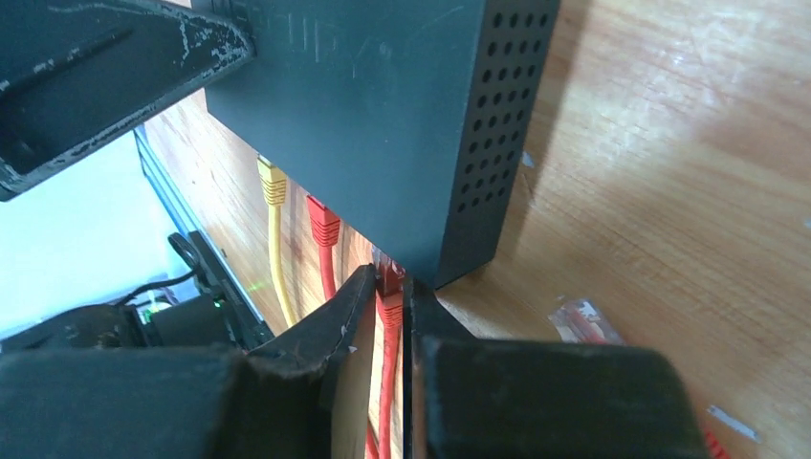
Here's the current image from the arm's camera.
How far past the fingertips, in the pointing direction, is the yellow plug at (273, 182)? Tell me briefly. About 5.6 centimeters along the axis.
Left or right: which way must the jaws travel to line up with the yellow plug at (273, 182)? Tell me briefly. Left, that's it.
fingertips to the red plug at (389, 298) under 2 centimeters? Yes
